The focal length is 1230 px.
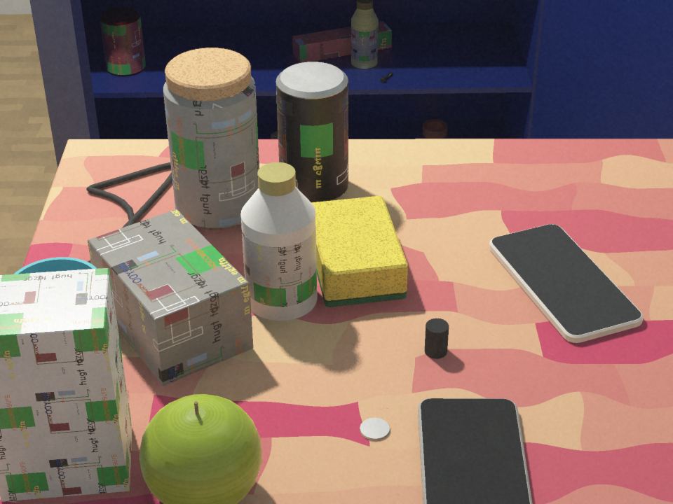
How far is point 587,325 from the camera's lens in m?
1.006

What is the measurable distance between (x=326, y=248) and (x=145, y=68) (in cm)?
136.1

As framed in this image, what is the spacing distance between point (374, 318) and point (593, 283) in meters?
0.192

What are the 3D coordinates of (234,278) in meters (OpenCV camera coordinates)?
(-0.080, 0.021, 0.961)

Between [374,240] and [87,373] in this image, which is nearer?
[87,373]

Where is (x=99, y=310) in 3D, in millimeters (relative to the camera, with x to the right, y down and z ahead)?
(-155, 38, 798)

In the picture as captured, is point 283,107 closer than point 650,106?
Yes

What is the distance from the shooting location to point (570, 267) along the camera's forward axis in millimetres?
1070

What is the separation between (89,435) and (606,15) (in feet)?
4.540

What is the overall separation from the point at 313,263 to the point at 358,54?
52.64 inches

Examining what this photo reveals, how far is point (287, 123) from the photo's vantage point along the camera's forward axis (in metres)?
1.120

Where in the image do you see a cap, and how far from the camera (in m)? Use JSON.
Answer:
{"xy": [436, 338], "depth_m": 0.974}

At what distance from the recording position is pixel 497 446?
89.6 cm

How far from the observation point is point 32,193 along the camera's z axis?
282.4 centimetres

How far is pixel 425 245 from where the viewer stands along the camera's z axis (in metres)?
1.113

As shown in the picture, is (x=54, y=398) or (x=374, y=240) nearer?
(x=54, y=398)

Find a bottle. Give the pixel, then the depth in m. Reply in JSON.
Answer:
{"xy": [280, 246], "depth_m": 0.981}

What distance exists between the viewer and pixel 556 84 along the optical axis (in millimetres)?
2174

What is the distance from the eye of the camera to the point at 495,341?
1004 mm
